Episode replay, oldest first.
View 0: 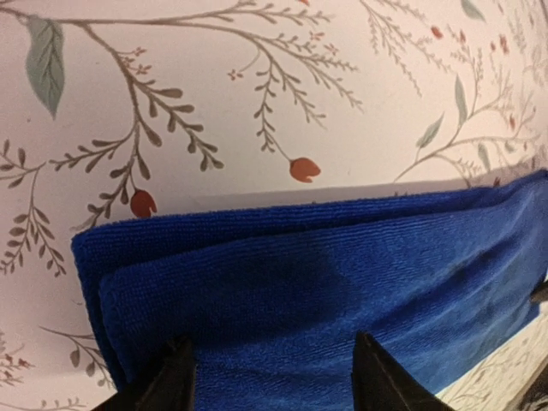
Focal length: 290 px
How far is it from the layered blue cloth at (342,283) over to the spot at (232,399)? 6.3 centimeters
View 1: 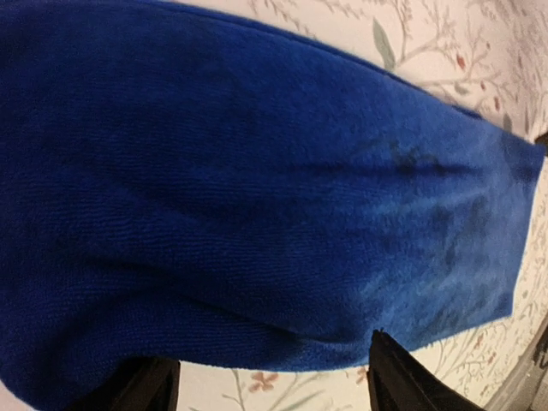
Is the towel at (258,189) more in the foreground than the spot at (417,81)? yes
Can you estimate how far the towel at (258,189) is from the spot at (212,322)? 4.8 centimeters
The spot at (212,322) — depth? 9.3 centimeters
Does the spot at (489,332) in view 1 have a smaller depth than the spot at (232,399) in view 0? no
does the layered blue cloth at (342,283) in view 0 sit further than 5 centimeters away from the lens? yes
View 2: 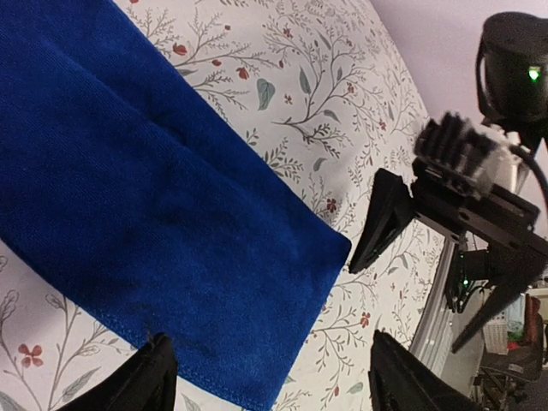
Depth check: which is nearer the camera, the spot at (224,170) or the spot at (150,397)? the spot at (150,397)
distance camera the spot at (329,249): 22.3 centimeters
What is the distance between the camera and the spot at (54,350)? 10.4 centimeters
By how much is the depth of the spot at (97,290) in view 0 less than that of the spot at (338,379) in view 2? 15.3 centimeters
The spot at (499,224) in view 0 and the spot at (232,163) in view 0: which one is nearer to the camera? the spot at (232,163) in view 0
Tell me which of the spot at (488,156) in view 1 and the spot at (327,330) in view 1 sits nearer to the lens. the spot at (327,330) in view 1
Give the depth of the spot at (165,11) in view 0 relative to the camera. 8.0 centimeters
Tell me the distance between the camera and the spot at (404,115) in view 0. 11.7 centimeters
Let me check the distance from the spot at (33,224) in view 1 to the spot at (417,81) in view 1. 17.4 centimeters
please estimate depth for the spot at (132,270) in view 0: 7.7 centimeters
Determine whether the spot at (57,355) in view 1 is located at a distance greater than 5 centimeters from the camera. yes
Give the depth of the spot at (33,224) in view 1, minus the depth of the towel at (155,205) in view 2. -7.8 centimeters
